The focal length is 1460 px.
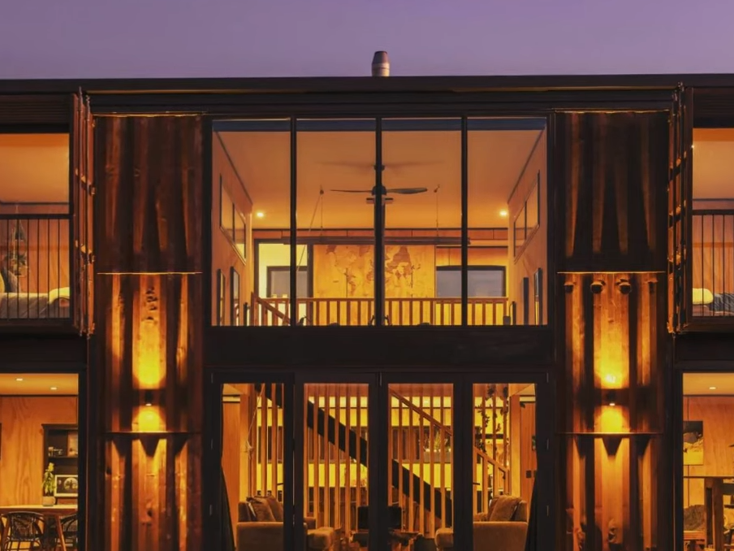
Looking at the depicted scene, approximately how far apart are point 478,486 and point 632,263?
9.35ft

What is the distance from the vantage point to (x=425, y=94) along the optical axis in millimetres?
15469

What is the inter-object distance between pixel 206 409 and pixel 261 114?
3.20 metres

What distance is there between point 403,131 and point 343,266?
1.89 metres

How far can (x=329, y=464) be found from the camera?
50.3 ft

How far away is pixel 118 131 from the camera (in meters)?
15.7

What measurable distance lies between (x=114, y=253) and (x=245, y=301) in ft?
5.07

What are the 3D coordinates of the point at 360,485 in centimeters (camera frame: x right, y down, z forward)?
(-7, 222, 1539)

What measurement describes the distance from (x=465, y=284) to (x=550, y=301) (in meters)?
0.93

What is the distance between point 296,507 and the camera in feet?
50.2

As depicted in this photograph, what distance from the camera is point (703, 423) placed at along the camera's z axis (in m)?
21.6

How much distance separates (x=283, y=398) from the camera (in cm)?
1545

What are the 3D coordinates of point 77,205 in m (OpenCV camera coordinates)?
(-2.94, -0.71, 14.81)

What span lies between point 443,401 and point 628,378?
196 cm

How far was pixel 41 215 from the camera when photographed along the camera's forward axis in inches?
567

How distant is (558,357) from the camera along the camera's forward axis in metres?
15.4

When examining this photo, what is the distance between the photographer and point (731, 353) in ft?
50.2

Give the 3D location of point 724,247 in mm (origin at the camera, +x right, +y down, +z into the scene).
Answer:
(4366, -341, 17814)
